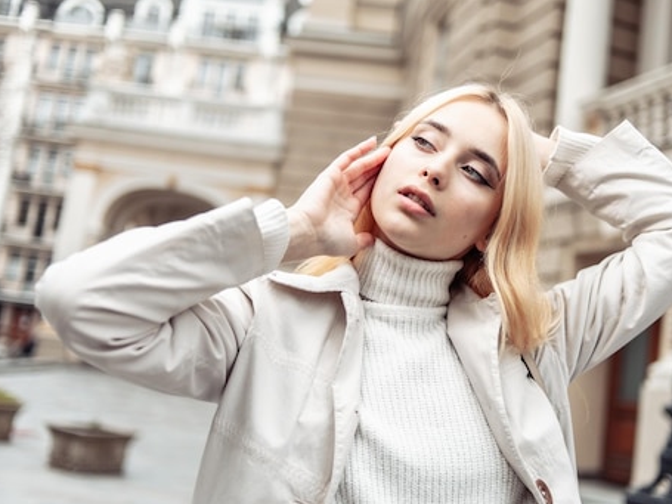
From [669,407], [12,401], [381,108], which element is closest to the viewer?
[669,407]

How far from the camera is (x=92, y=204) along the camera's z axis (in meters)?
22.2

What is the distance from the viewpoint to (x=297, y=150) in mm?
18807

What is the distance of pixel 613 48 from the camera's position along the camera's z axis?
9.95 meters

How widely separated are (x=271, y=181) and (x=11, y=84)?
7.79 meters

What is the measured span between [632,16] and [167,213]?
60.2 ft

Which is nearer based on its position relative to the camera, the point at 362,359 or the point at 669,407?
the point at 362,359

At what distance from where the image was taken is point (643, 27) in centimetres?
1003

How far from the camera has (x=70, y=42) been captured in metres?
19.8

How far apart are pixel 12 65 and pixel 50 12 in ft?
7.61

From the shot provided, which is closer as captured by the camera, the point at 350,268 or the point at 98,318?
the point at 98,318

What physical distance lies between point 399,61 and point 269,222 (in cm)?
1770

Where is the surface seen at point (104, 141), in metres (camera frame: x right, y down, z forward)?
(-5.72, -2.74, 22.32)

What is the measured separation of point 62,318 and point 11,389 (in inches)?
577

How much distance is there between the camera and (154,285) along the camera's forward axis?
4.46ft

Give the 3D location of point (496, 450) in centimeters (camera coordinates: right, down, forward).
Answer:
(28, 35, 156)

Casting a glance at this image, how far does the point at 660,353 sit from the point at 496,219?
21.9 feet

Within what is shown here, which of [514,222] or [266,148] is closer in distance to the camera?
[514,222]

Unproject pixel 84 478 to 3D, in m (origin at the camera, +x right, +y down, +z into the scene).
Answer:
(-2.03, 1.83, 7.34)

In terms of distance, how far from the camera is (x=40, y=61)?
663 inches

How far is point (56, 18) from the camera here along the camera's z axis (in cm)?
1140

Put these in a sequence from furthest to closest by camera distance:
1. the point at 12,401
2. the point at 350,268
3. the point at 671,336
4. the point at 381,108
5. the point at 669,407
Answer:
the point at 381,108
the point at 12,401
the point at 671,336
the point at 669,407
the point at 350,268

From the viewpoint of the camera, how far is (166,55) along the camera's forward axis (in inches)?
1664
